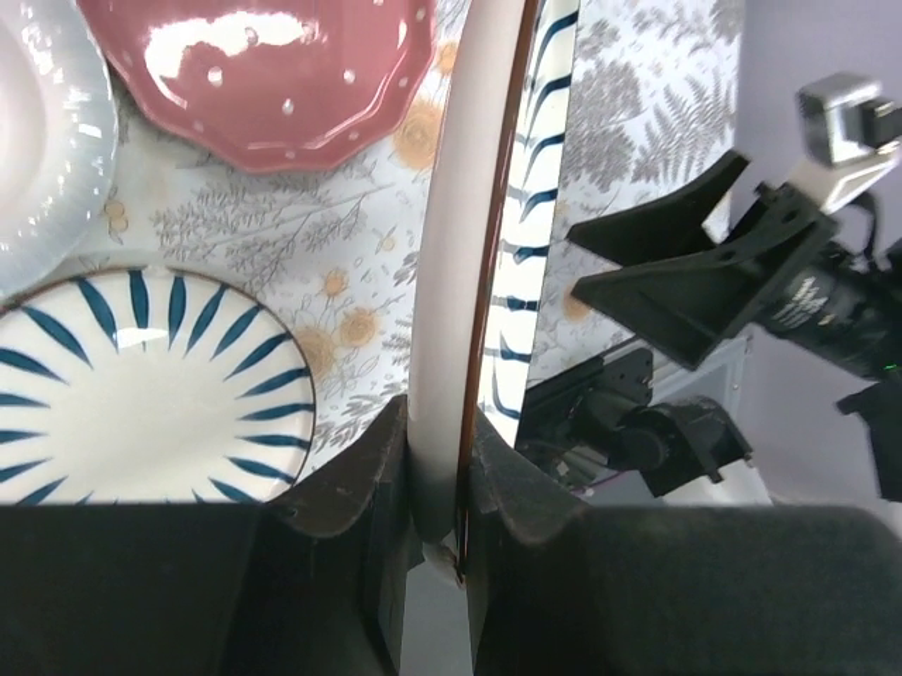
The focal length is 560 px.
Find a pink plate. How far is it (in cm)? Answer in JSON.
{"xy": [286, 85], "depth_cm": 31.8}
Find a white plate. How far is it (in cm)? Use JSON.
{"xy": [474, 324], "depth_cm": 9.4}
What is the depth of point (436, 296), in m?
0.093
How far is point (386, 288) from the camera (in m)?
0.402
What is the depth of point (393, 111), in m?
0.347
